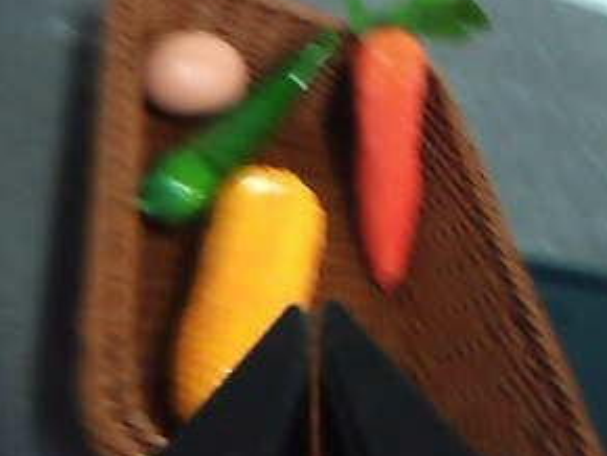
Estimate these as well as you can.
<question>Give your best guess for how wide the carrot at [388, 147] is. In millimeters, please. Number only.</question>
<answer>34</answer>
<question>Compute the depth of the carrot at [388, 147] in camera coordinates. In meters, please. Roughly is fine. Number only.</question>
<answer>0.48</answer>
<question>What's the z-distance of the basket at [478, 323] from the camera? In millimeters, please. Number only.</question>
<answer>418</answer>
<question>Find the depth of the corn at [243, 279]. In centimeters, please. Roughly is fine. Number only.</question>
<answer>36</answer>
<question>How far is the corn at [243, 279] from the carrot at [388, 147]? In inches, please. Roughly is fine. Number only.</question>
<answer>6</answer>
